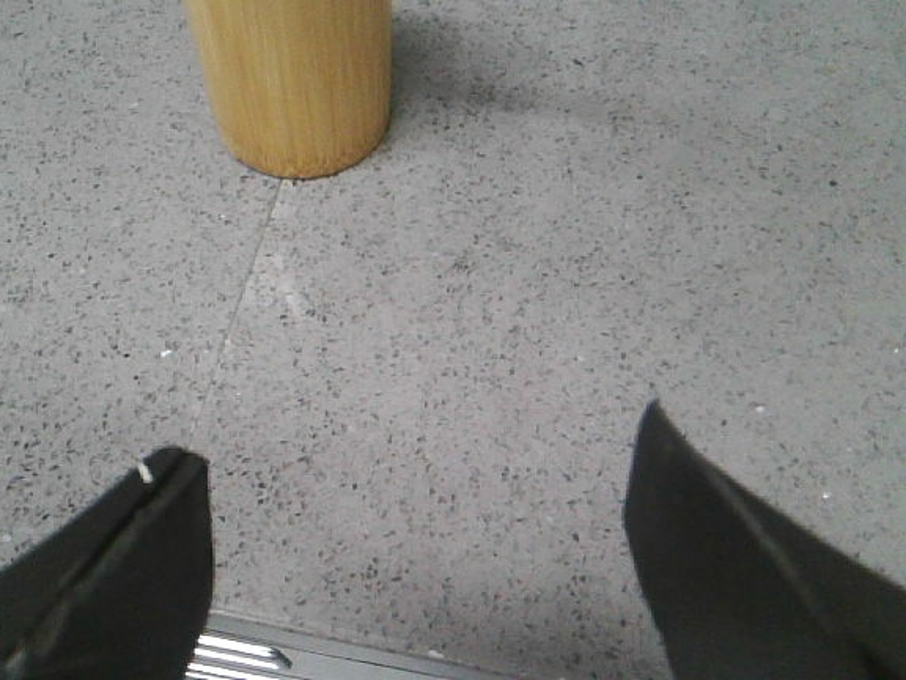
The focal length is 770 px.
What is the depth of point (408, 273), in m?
0.32
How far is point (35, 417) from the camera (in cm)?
28.1
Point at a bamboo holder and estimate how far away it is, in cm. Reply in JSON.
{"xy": [287, 2], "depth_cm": 26.4}
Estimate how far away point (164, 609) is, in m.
0.10
